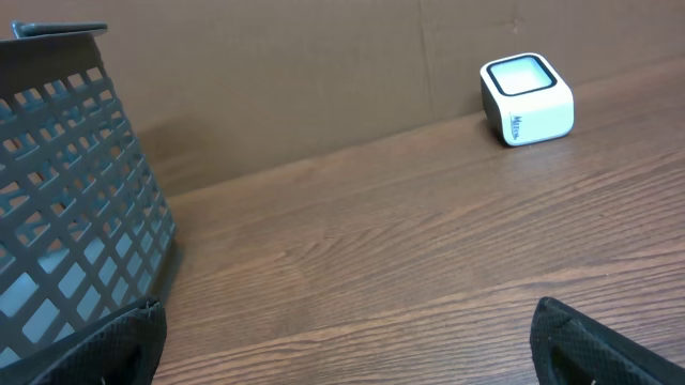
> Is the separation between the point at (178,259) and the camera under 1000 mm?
Yes.
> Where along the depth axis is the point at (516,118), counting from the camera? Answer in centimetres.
45.0 cm.
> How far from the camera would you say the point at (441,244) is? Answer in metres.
0.350 m.
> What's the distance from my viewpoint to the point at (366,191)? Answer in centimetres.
47.6 cm.
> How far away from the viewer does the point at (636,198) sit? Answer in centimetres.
33.0 cm.
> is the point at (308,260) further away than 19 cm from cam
Yes.
